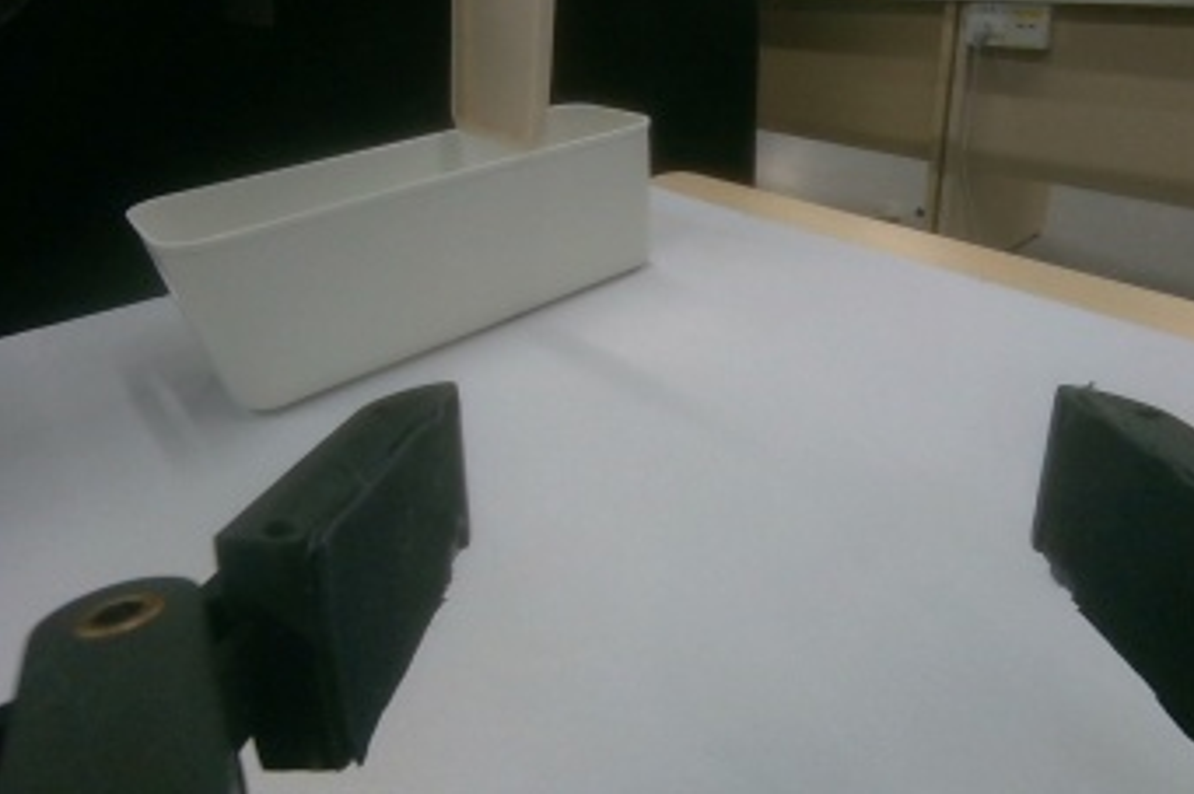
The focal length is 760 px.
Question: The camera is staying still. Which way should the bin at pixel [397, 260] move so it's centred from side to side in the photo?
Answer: right

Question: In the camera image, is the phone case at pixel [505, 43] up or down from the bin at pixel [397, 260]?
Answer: up

